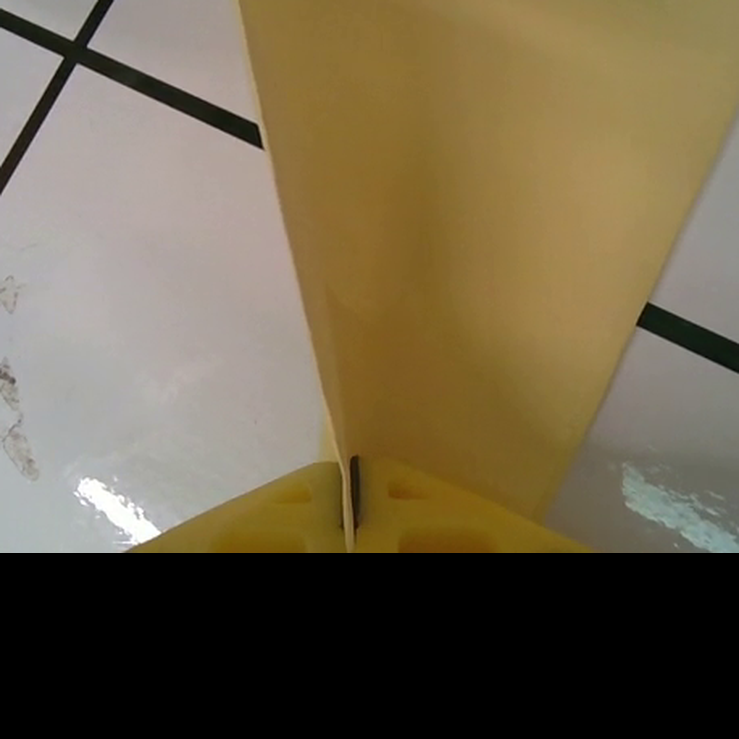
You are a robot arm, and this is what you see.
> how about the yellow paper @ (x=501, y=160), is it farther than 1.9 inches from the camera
yes
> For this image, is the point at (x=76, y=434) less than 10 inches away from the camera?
yes
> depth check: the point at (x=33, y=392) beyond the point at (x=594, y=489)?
yes
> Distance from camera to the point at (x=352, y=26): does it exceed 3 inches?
yes
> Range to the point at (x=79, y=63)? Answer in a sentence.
The distance between the lens and the point at (x=79, y=63) is 5.1 inches.
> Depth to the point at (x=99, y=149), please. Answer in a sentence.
The point at (x=99, y=149) is at a depth of 4.9 inches.
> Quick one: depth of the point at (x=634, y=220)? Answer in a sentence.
Along the camera's viewing axis, the point at (x=634, y=220) is 3.9 inches out.
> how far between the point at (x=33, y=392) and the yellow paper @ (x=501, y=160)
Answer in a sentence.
In the real scene, the point at (x=33, y=392) and the yellow paper @ (x=501, y=160) are separated by 3.8 inches, point to point.
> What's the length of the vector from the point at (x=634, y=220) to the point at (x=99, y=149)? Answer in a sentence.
distance from the point at (x=634, y=220) to the point at (x=99, y=149) is roughly 3.9 inches
